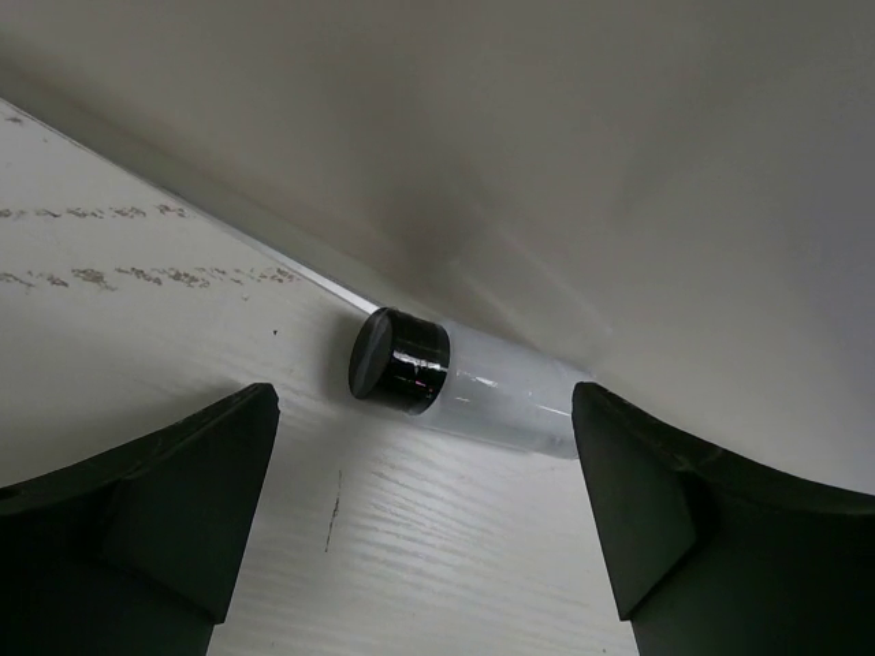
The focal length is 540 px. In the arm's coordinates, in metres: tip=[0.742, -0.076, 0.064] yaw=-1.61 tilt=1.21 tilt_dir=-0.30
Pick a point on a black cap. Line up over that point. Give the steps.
Black cap: at (412, 361)
Where the gripper would land: (394, 399)
Gap right in the picture ≈ 0.003 m
Gap up in the picture ≈ 0.011 m
Picture right, in the arm's axes = (cos(yaw), sin(yaw)) = (cos(-1.61), sin(-1.61)) = (-0.039, -0.999)
Picture up, in the arm's axes = (-sin(yaw), cos(yaw)) = (0.999, -0.039)
Move = gap right * picture right + gap up * picture up = 0.003 * (-0.039, -0.999) + 0.011 * (0.999, -0.039) = (0.011, -0.003) m
Target = tip + move = (0.742, -0.076) + (0.011, -0.003) = (0.753, -0.079) m
Length of the move = sqrt(0.011^2 + (-0.003)^2) = 0.011 m
Lined up to begin with (within 0.02 m)? 0.011 < 0.02, so yes
